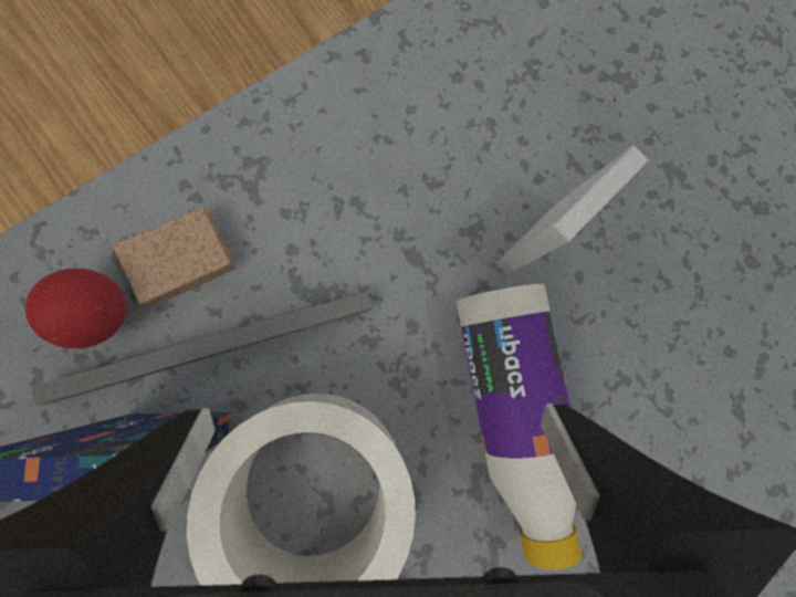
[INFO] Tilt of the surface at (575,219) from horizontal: 0°
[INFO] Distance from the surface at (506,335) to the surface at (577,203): 2.8 inches
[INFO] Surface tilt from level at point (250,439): 0°
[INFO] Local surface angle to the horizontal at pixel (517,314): 4°
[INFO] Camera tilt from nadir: 10°
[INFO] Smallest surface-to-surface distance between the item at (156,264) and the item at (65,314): 0.2 inches
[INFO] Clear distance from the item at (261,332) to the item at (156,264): 1.1 inches
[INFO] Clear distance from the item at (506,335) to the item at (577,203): 0.5 inches
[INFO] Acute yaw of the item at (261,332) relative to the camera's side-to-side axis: 17°
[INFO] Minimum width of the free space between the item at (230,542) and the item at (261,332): 1.4 inches
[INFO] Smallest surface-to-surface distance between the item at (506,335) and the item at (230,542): 1.8 inches
